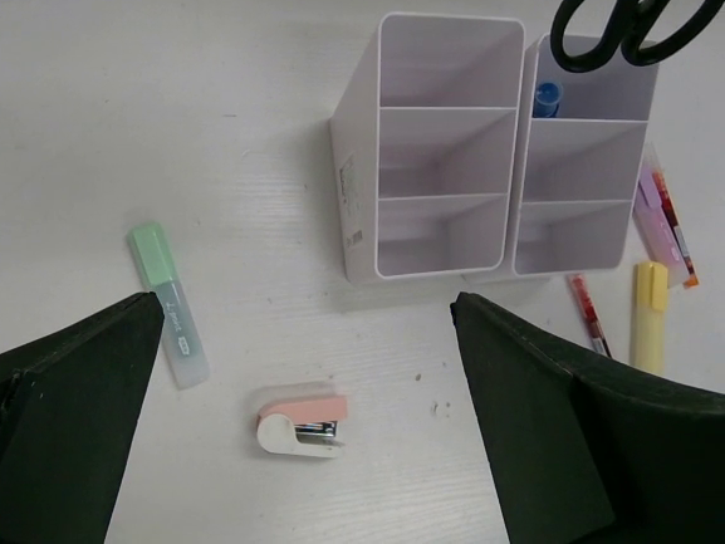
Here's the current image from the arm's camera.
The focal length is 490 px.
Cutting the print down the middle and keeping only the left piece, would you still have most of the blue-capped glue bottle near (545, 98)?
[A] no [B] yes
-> A
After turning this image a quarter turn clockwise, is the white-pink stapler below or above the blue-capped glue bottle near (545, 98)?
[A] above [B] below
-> A
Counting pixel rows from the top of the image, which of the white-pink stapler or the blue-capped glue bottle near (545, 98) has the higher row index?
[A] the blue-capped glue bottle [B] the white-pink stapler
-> B
